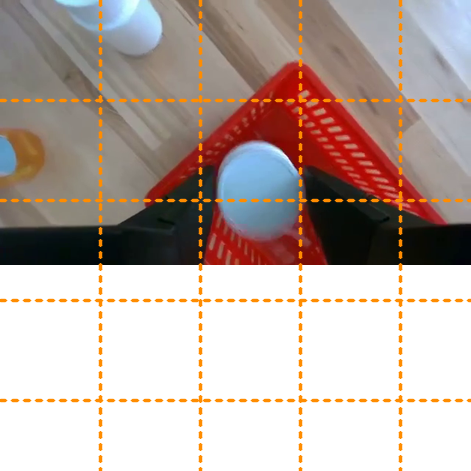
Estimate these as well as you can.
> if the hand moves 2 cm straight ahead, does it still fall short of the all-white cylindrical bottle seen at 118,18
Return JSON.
{"answer": true}
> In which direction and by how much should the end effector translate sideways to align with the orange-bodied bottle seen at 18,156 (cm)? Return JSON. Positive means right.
{"right_cm": -15.7}
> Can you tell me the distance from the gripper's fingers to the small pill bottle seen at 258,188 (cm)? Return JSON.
{"answer_cm": 1.2}
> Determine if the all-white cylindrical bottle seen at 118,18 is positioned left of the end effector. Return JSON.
{"answer": true}
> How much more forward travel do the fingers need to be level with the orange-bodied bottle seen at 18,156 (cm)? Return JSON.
{"answer_cm": 4.6}
